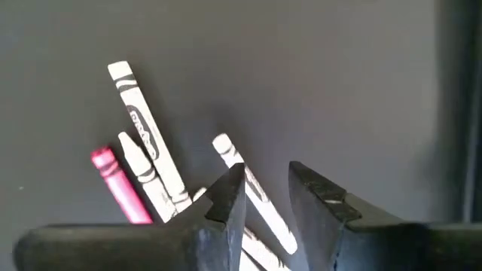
In top-left-origin pixel coordinates, would checking whether the y of the white crayon at <119, 68> exceeds the y of the pink crayon at <102, 157> return true? no
To slide the white crayon at <119, 68> toward the centre of the photo, which side of it should you push on, left or right? left
If this image is rotated 90 degrees clockwise, would the white crayon at <119, 68> end up below or above the gripper? above
If this image were a map with north pointing up, which of the white crayon at <119, 68> or the pink crayon at <102, 157> would lie further north? the white crayon
